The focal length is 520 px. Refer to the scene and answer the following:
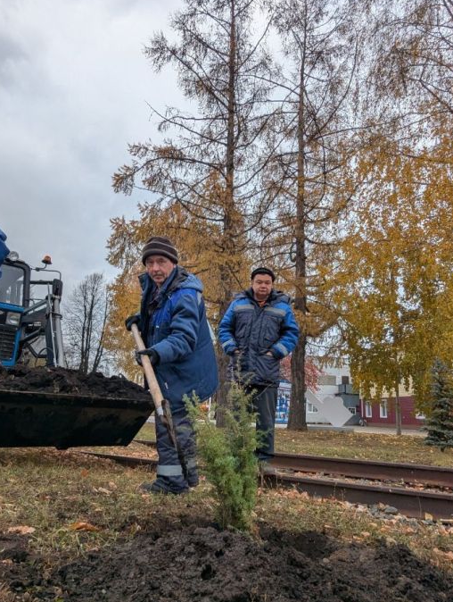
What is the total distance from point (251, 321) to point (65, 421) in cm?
213

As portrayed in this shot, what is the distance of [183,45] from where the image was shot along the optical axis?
12657mm

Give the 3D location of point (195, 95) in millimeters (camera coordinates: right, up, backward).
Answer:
(-737, 4857, -12641)

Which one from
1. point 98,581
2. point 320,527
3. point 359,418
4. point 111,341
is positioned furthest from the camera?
point 359,418

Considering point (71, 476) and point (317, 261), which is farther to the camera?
point (317, 261)

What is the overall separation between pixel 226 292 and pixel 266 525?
840 centimetres

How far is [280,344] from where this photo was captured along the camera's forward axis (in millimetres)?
5314

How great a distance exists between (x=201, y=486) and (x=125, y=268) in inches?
304

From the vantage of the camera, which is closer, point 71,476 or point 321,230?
point 71,476

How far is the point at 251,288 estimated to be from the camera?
18.6 feet

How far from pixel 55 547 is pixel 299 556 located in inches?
43.3

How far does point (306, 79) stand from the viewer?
14.2 metres

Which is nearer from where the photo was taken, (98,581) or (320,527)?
(98,581)

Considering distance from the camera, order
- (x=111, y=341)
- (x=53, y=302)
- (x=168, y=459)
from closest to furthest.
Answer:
1. (x=168, y=459)
2. (x=53, y=302)
3. (x=111, y=341)

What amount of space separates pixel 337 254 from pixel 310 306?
1.63 metres

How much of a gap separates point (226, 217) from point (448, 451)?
6753 mm

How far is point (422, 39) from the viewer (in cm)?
1435

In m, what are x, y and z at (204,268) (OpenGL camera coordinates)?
(-0.45, 0.66, -10.68)

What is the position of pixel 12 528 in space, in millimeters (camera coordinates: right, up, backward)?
(-1073, -1139, -2516)

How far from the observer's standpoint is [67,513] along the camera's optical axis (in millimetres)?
2910

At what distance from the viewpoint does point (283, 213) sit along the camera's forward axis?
42.0 ft

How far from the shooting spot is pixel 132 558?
2.01 metres

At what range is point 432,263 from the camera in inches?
448
